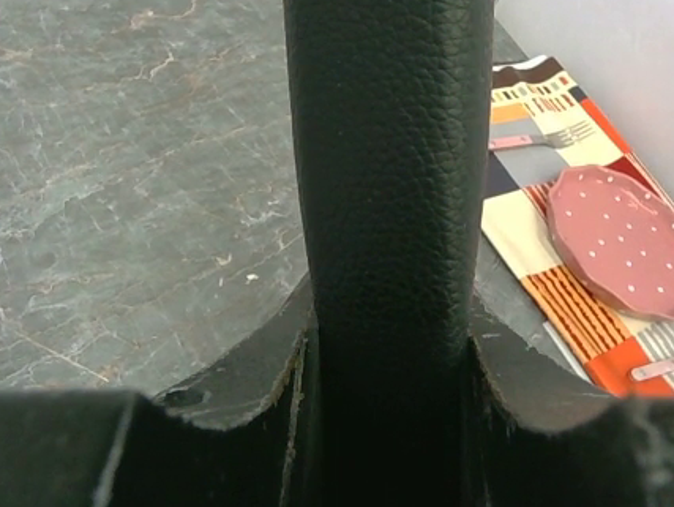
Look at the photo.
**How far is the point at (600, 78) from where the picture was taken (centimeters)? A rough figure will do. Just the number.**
78

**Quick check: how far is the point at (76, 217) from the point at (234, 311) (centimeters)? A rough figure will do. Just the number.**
13

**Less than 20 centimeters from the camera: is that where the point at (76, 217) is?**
no

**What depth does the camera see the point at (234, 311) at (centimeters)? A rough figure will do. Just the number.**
46

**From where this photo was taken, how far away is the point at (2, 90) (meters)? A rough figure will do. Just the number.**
0.50

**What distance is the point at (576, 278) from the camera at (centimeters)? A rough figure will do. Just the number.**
59

